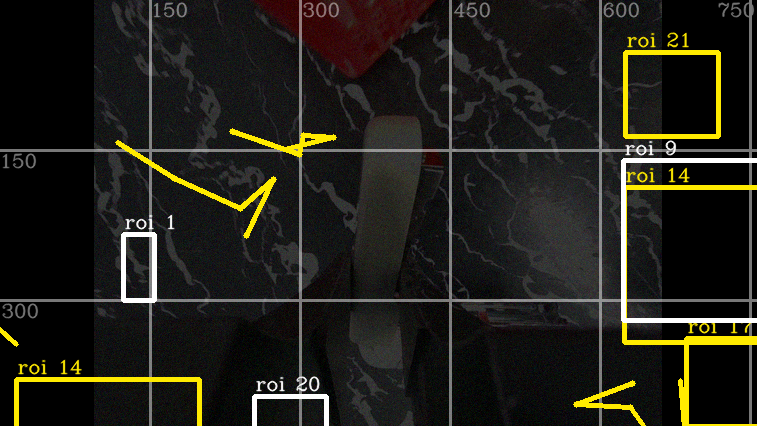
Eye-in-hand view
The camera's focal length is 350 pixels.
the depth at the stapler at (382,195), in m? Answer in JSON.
{"result_m": 0.104}
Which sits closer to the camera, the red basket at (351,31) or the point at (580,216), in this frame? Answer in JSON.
{"result": "red basket at (351,31)"}
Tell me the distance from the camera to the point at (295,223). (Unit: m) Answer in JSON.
{"result_m": 0.261}
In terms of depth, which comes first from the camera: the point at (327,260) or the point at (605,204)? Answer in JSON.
{"result": "point at (605,204)"}
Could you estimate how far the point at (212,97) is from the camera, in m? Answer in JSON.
{"result_m": 0.279}
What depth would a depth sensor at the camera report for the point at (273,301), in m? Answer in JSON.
{"result_m": 0.265}
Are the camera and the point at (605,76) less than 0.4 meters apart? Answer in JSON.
{"result": true}
